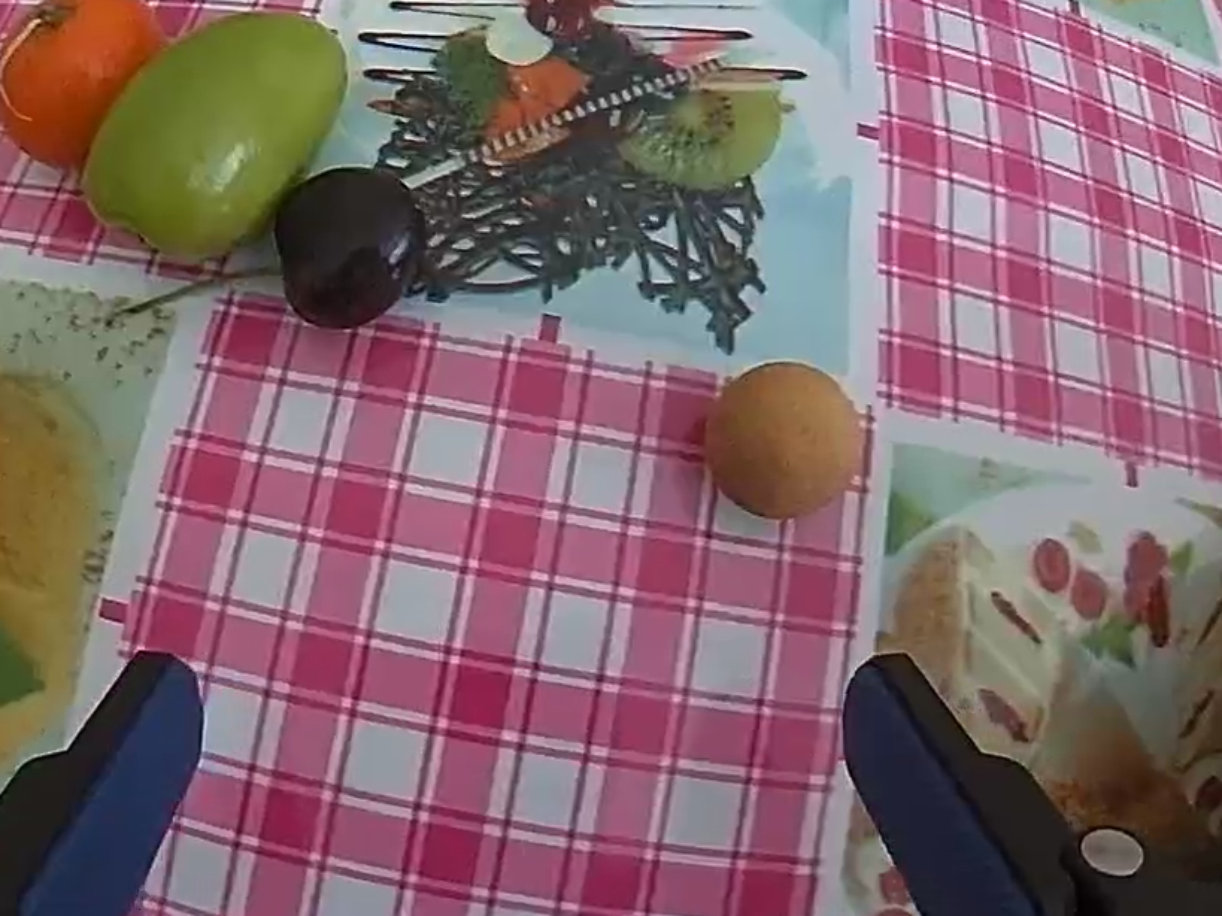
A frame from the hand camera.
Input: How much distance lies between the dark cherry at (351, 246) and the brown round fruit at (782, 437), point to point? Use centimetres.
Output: approx 7.6 centimetres
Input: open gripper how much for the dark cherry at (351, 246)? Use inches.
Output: About 1.0 inches.
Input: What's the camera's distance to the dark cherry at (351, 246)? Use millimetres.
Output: About 147 millimetres.
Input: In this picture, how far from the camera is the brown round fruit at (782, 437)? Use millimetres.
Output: The depth is 138 millimetres.
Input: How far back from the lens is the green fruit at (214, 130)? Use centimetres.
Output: Estimated at 14.1 centimetres.
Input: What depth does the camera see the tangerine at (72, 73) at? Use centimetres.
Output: The tangerine at (72, 73) sits about 14.6 centimetres away.
